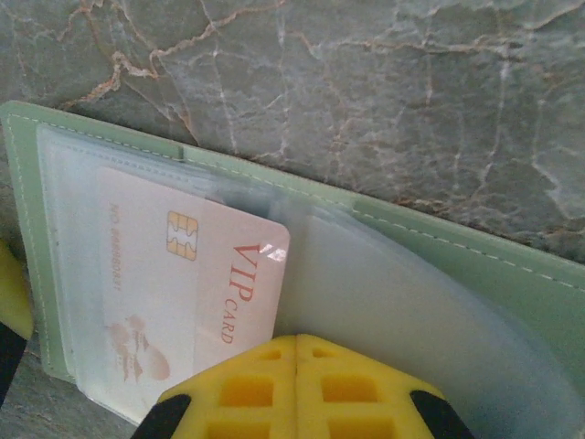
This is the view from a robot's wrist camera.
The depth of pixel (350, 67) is 70 millimetres.
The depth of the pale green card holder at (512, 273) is 70 millimetres.
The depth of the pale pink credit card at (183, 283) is 96 millimetres.
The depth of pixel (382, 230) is 77 millimetres.
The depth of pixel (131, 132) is 91 millimetres.
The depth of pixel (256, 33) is 75 millimetres.
